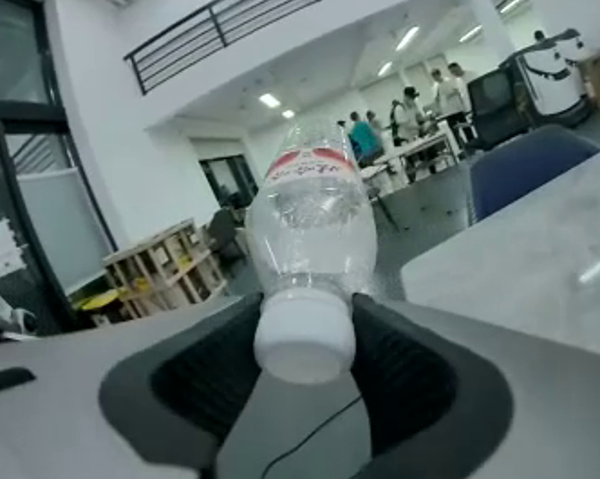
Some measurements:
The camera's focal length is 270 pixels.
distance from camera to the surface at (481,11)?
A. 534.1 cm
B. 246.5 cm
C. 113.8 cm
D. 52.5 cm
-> B
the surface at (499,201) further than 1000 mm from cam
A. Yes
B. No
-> B
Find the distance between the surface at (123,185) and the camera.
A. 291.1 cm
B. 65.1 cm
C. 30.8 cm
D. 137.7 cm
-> A
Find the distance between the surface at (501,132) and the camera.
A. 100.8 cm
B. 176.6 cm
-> B
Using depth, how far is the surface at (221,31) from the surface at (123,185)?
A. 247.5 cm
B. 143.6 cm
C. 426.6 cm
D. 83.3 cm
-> A
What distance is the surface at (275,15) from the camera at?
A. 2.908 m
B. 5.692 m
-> A
